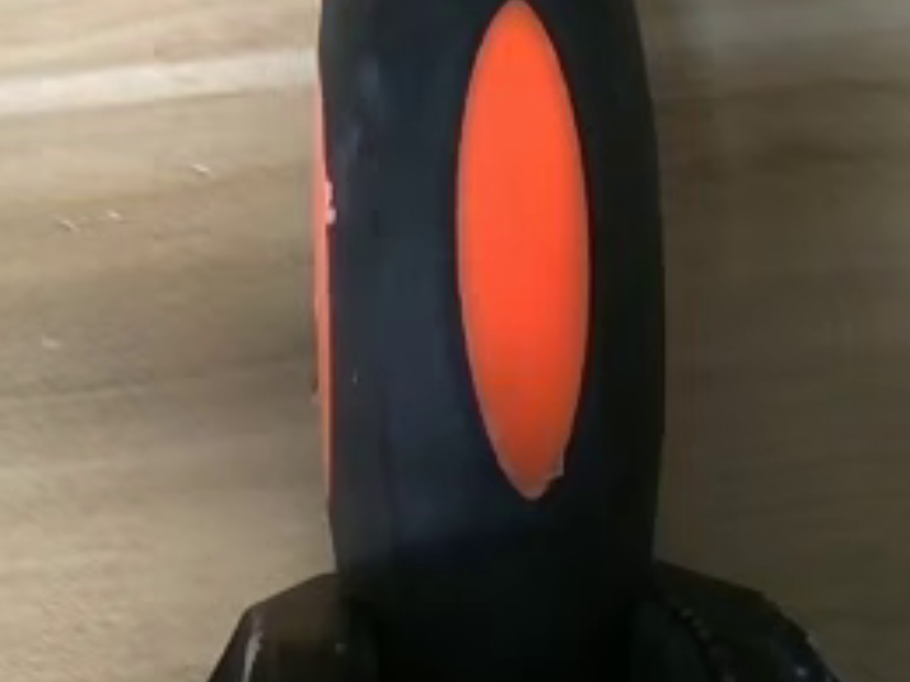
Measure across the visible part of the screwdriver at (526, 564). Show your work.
True size ≈ 2.0 cm
Edge pixels: (337, 564), (645, 564)
Size in the image = 645 - 337 = 308 px
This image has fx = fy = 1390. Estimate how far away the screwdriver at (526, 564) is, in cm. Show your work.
Depth = focal length * true size / size in the image = 1390 * 2.0 / 308 = 9.0 cm
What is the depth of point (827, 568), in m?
0.110
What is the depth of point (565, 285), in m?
0.089
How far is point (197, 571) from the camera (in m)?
0.115
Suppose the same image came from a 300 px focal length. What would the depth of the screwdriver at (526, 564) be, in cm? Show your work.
Depth = focal length * true size / size in the image = 300 * 2.0 / 308 = 1.9 cm
